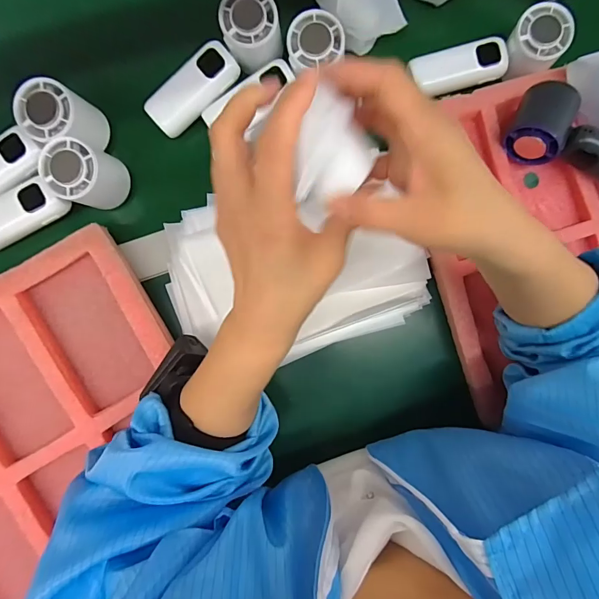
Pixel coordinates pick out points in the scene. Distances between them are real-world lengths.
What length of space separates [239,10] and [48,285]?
1.039ft

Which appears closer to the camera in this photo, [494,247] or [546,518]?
[546,518]

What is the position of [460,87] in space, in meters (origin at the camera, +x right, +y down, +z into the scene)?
(0.165, -0.214, 0.383)

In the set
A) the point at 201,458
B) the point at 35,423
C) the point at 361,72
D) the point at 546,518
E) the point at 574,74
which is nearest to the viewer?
the point at 546,518

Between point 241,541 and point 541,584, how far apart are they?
0.170 m

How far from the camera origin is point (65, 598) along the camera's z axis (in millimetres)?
266

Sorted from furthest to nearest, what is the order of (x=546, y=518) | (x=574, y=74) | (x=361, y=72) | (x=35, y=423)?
(x=35, y=423) → (x=574, y=74) → (x=361, y=72) → (x=546, y=518)

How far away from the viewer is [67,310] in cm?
40.0

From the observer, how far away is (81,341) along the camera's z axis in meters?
0.399

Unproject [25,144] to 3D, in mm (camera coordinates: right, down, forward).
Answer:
(-251, -142, 375)

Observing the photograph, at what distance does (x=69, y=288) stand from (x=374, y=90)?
13.65 inches

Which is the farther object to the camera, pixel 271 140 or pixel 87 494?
pixel 87 494

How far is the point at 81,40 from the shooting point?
41.3 cm

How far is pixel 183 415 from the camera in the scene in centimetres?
30.7

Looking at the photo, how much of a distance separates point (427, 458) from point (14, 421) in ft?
1.322

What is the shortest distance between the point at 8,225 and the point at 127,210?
0.104 metres

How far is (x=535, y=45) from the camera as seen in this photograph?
0.361 meters

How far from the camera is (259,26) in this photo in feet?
1.183

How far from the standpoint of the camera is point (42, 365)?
37.6cm

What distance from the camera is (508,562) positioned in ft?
0.581

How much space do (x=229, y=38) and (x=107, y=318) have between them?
294 millimetres

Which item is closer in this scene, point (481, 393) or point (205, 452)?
point (205, 452)

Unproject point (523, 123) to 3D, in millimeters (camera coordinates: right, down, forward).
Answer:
(212, -165, 351)
